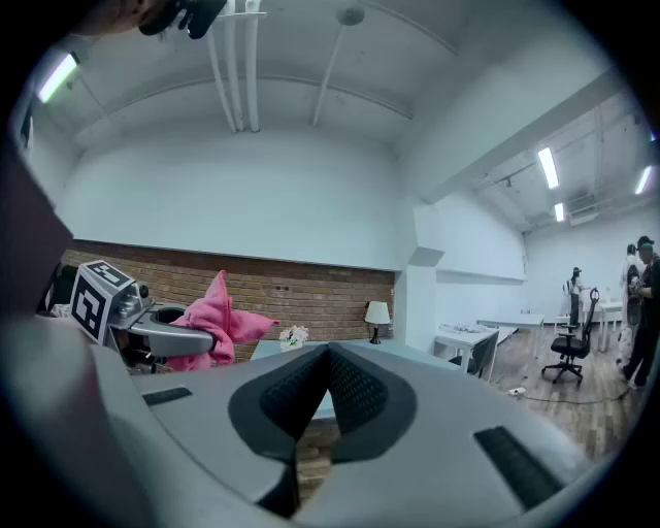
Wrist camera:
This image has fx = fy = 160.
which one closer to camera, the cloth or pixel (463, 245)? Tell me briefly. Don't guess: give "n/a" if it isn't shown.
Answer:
The cloth, by the look of it.
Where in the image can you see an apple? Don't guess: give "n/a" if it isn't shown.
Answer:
n/a
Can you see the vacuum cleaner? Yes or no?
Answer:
No.
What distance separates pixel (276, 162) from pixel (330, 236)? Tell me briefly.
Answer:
roughly 0.9 m
